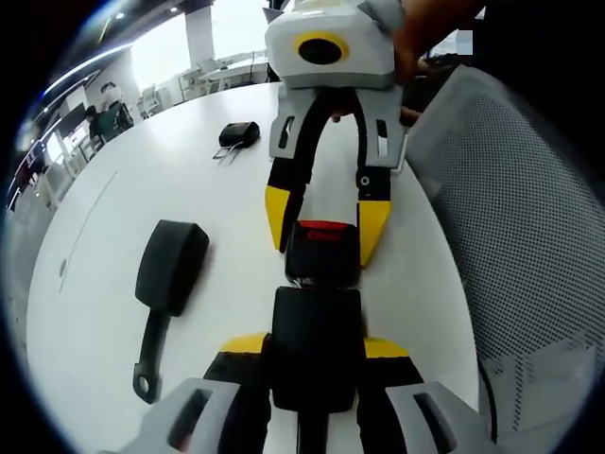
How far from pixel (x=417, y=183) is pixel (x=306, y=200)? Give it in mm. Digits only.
137
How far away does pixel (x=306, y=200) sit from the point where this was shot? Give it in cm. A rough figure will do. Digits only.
19
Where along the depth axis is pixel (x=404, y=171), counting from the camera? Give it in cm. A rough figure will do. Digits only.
22
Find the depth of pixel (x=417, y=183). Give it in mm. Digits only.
209
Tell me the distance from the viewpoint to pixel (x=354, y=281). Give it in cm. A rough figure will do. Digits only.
14
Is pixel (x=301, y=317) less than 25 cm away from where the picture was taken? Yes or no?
yes
